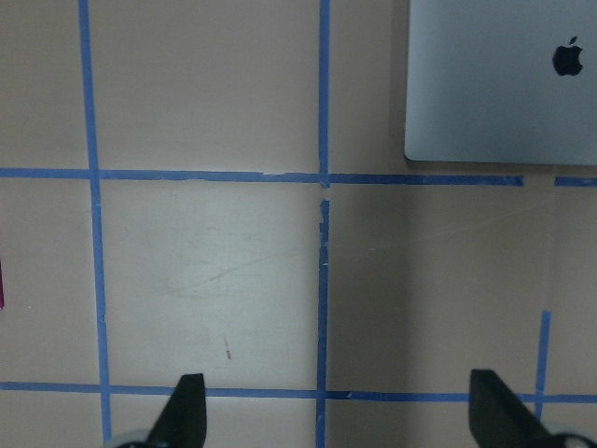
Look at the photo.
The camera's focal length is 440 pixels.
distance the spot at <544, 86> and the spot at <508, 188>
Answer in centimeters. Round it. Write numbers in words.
ten centimetres
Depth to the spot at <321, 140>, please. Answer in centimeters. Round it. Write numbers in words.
forty-four centimetres
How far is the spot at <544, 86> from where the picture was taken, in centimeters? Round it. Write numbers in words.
forty-three centimetres
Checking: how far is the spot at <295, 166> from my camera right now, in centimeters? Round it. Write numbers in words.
forty-five centimetres
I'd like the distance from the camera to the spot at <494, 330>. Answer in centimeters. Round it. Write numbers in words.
forty-eight centimetres
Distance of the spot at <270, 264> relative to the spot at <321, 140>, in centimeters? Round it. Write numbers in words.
fourteen centimetres
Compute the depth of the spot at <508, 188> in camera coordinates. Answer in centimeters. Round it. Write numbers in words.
forty-five centimetres
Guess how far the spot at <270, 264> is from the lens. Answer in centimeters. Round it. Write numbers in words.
forty-seven centimetres
